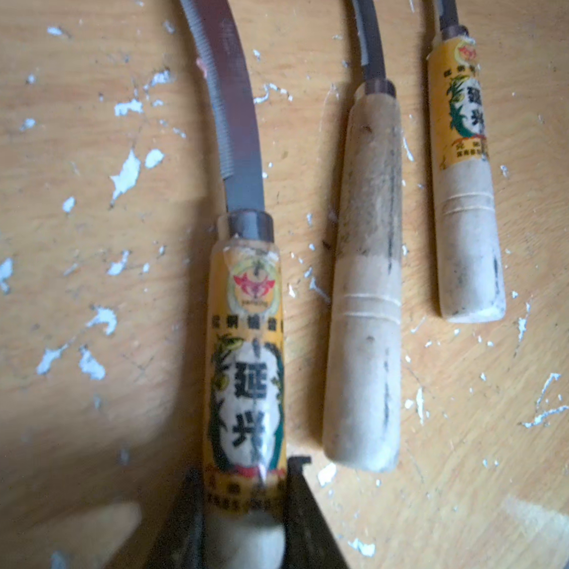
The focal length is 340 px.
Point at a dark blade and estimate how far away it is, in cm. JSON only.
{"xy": [241, 182], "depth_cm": 9.2}
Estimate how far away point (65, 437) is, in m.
0.09
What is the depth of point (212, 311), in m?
0.09
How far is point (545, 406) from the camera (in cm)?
19.7
